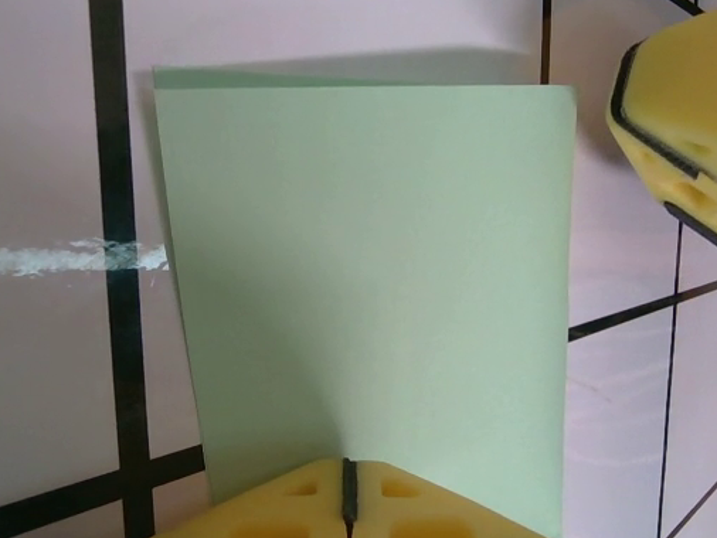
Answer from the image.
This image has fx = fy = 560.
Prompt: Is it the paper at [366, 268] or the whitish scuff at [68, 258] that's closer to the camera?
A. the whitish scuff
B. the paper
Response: A.

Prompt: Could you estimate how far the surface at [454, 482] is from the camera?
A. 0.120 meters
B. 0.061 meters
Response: A.

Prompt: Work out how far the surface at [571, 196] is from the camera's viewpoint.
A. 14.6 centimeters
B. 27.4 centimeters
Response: A.

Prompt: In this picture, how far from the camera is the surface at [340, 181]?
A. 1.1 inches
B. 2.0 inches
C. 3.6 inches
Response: C.

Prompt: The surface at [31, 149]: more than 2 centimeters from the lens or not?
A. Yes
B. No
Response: A.

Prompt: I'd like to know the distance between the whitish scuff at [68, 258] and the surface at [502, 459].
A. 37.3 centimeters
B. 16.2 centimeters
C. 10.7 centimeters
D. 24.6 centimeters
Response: C.

